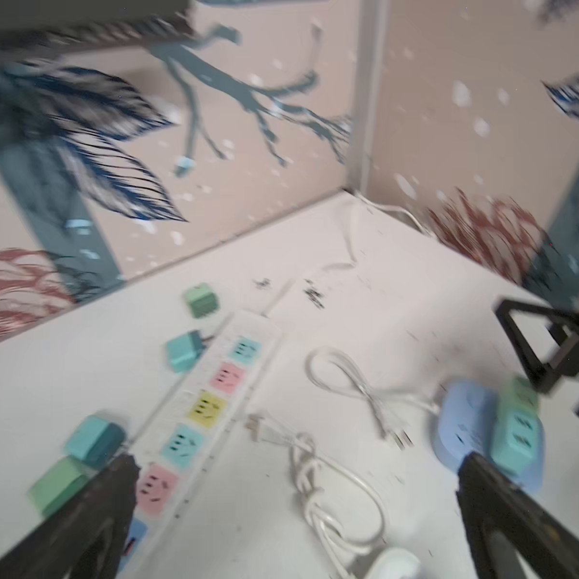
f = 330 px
> State whether the blue socket block seen at <462, 426> appears to the right or left of the fingertips in the image.
Right.
> Is the white power strip seen at <204, 406> placed to the right of the hand?
No.
> Would the gripper fingertips undershoot the blue socket block seen at <462, 426> given a forward move of 10 cm?
Yes.
